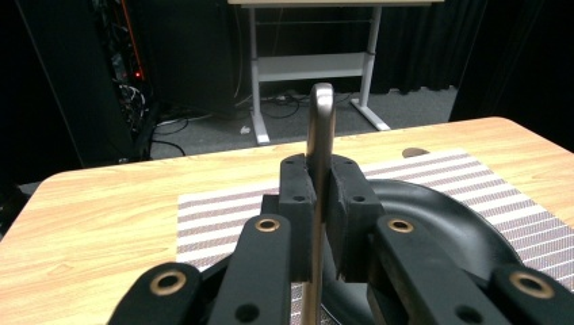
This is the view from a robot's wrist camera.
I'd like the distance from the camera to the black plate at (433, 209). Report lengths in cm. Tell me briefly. Seen from the camera, the black plate at (433, 209) lies at a depth of 34.5 cm.
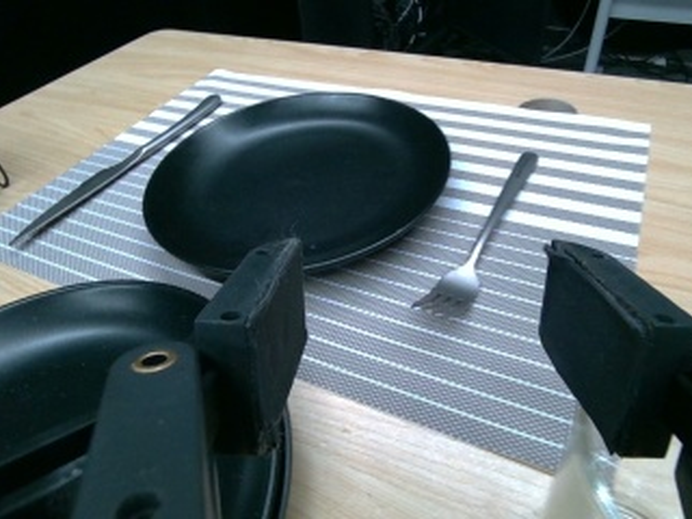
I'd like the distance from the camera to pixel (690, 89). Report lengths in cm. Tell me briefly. Seen from the camera, pixel (690, 89) lies at a depth of 38.3 cm.
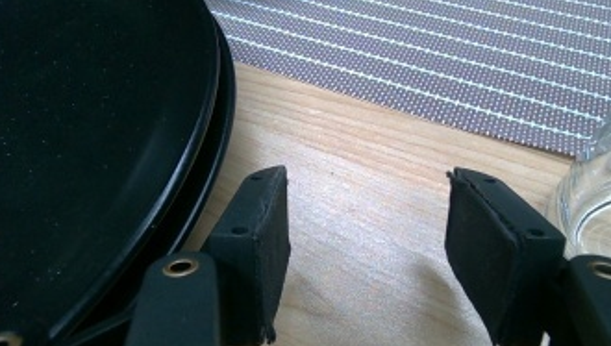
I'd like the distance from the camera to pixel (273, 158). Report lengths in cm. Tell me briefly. Seen from the camera, pixel (273, 158) lies at a depth of 14.1 cm.
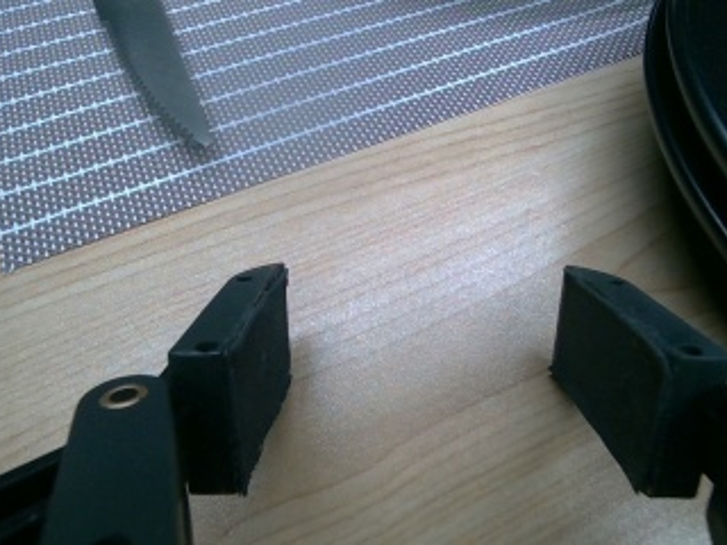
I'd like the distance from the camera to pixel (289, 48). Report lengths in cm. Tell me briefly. Seen from the camera, pixel (289, 48) lies at a depth of 16.1 cm.
